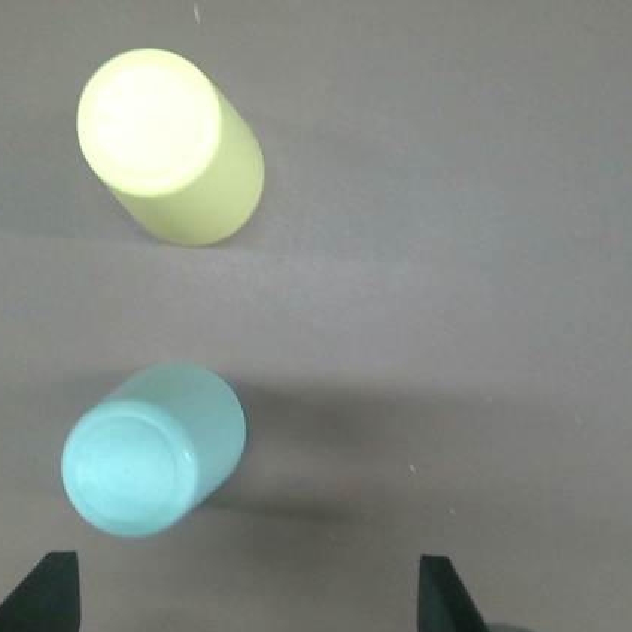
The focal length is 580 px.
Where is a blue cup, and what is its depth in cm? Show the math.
Pixel: (161, 443)
Edge pixels: (110, 396), (198, 503)
Size in the image = √((198 − 110)² + (503 − 396)²) = 139 px
True size ≈ 5.7 cm
Depth = focal length × true size / size in the image = 580 × 5.7 / 139 = 23.8 cm
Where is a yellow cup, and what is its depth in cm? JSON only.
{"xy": [161, 137], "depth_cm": 21.9}
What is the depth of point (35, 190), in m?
0.304
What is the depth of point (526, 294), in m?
0.299
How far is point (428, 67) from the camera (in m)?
0.293
